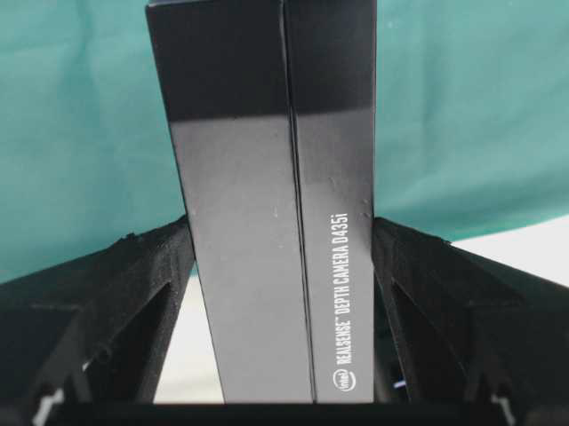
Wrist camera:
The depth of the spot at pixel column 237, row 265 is 163 millimeters.
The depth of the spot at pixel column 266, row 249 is 161 millimeters.
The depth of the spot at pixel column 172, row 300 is 146 millimeters.
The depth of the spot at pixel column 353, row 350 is 177 millimeters.
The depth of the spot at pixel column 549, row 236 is 559 millimeters.
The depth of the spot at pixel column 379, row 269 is 154 millimeters.
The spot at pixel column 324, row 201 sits 154 millimeters from the camera.
